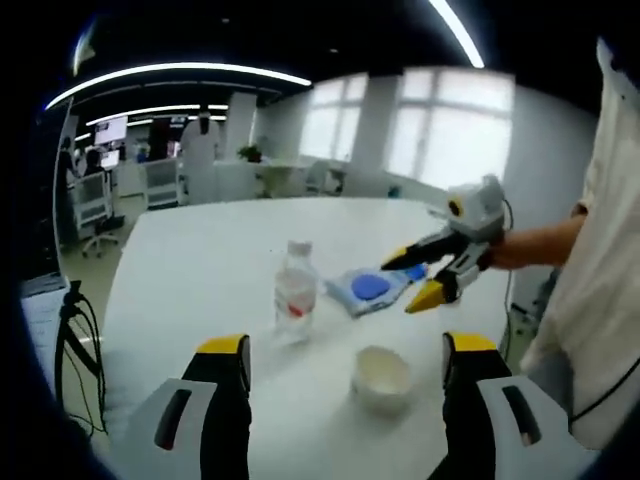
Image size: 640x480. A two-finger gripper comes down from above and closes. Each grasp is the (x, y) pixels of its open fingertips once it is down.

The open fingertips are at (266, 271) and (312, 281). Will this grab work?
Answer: No

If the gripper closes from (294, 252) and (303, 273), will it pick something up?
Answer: Yes

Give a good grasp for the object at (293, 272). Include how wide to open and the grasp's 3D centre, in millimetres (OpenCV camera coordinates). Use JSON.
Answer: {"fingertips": [[275, 259], [317, 268]], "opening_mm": 57, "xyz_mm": [-59, 22, 271]}

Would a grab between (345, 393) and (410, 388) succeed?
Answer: Yes

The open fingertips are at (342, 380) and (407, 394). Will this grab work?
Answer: Yes

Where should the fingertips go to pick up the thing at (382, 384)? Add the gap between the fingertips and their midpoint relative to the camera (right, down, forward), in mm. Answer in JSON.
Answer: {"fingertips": [[346, 364], [407, 395]], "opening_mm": 90, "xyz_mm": [43, 168, 225]}

